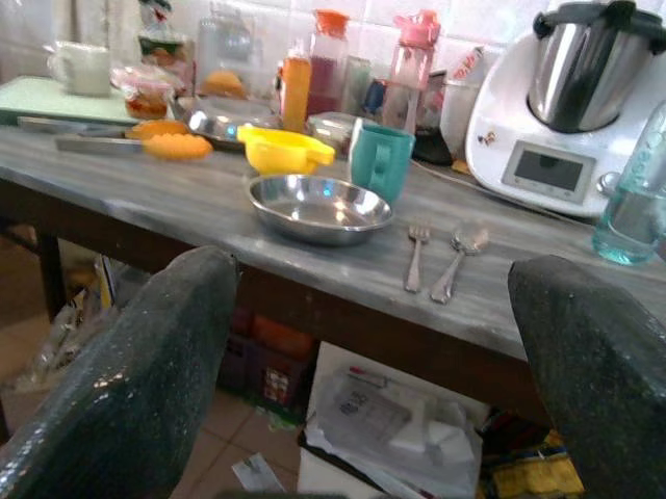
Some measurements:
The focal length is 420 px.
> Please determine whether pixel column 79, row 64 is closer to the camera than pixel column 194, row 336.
No.
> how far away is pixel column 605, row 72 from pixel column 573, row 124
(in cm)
Around 8.1 centimeters, point to point.
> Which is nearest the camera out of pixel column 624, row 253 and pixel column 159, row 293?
Pixel column 159, row 293.
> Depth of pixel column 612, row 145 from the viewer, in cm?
The camera is 65.2 centimeters from pixel column 612, row 145.
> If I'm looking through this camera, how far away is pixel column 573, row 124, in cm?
It's roughly 66.2 centimeters from the lens.
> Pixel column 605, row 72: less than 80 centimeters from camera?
Yes.
